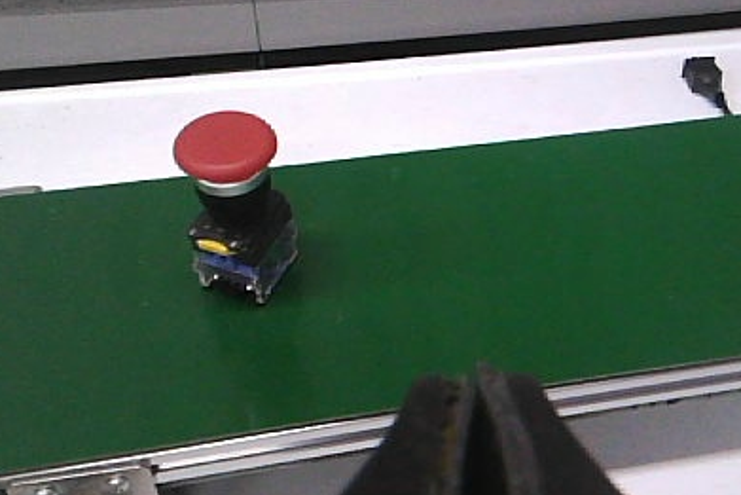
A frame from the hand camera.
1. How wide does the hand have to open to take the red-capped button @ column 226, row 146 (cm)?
Approximately 3.6 cm
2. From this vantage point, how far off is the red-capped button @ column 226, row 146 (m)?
Approximately 0.347 m
